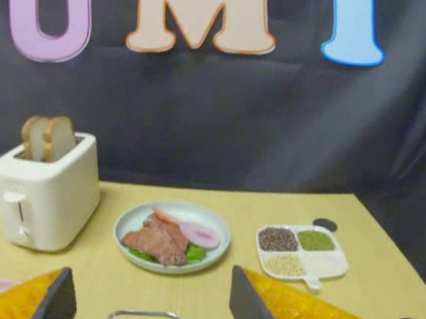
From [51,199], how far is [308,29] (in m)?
0.674

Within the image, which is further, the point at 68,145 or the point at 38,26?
the point at 38,26

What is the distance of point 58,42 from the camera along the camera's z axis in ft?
2.275

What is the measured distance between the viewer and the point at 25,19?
0.664 m

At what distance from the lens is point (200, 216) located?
604 mm

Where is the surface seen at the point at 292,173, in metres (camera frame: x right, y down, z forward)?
(0.203, 0.041, 0.811)

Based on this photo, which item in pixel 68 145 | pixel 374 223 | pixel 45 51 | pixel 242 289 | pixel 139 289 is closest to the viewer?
pixel 242 289

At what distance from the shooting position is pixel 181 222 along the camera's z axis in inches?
22.37

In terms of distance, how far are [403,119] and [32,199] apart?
2.766ft

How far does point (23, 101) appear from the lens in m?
0.749

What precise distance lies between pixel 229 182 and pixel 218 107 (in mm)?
223

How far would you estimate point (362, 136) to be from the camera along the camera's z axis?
75.8cm

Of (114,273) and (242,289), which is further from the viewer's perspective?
(114,273)

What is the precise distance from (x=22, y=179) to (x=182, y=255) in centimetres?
26.3

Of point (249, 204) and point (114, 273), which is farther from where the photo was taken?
point (249, 204)

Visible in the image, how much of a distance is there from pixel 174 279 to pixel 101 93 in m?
0.537

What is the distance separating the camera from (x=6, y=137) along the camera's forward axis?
31.00 inches

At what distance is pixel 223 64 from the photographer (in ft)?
2.357

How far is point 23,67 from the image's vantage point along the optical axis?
715 mm

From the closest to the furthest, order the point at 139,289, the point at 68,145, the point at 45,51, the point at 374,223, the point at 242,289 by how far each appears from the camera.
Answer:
the point at 242,289, the point at 139,289, the point at 68,145, the point at 374,223, the point at 45,51

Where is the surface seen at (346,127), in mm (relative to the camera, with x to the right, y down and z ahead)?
(335, -86, 756)

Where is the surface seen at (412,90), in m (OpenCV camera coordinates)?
(0.518, -0.190, 0.693)

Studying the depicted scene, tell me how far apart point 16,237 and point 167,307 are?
0.888 ft
